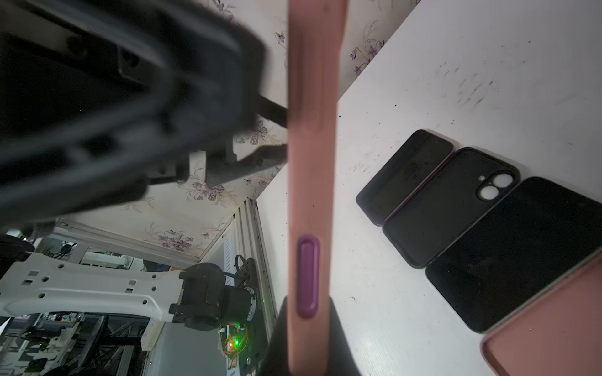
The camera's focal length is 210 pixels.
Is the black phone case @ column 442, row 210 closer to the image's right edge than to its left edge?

yes

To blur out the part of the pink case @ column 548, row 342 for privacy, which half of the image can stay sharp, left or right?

left

